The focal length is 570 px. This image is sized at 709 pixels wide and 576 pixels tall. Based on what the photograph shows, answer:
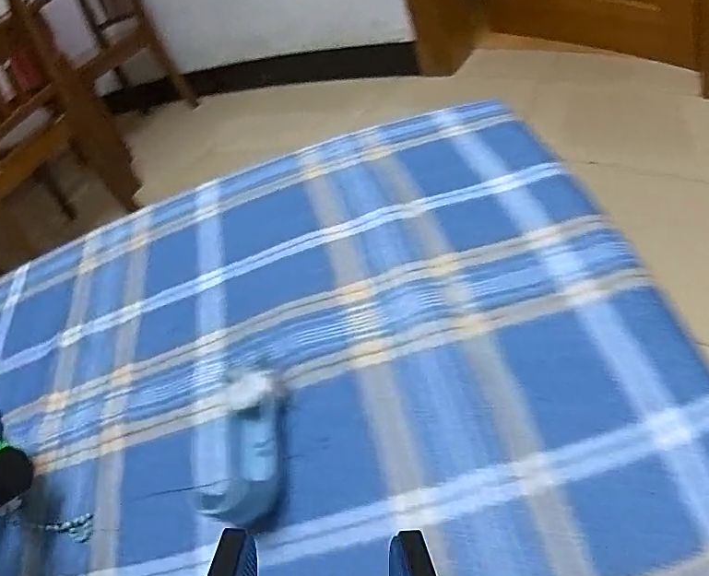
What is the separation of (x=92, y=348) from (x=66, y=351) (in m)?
0.020

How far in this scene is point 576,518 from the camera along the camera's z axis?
14.4 cm

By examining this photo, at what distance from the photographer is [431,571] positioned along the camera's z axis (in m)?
0.095

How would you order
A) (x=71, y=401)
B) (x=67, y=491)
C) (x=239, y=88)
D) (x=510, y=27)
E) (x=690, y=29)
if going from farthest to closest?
(x=239, y=88)
(x=510, y=27)
(x=690, y=29)
(x=71, y=401)
(x=67, y=491)

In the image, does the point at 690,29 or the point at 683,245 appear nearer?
the point at 683,245

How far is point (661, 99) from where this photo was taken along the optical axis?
139.2 centimetres

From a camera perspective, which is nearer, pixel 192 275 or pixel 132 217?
pixel 192 275

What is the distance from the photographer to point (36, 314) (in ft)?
1.027

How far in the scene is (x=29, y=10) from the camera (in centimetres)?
121.4

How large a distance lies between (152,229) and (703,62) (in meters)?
1.667

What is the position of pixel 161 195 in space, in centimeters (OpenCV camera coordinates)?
(-58.7, -30.1, 168.5)

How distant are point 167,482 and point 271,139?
165.7 centimetres

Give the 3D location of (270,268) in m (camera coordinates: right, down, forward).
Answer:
(-0.040, -0.010, 0.271)

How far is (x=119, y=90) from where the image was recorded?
2.354 m

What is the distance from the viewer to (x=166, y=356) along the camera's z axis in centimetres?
24.7

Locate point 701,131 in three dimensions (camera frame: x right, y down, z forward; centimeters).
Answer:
(88.7, -44.8, 124.5)

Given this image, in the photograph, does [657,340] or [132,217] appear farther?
[132,217]

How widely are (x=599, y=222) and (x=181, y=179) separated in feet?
5.463

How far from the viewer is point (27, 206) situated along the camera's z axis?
2055 millimetres

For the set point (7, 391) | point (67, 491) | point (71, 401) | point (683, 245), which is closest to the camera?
point (67, 491)

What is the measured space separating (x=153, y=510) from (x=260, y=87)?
2154 mm

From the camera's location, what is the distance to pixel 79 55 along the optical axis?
2214 millimetres

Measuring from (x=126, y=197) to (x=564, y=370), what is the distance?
1.630 m
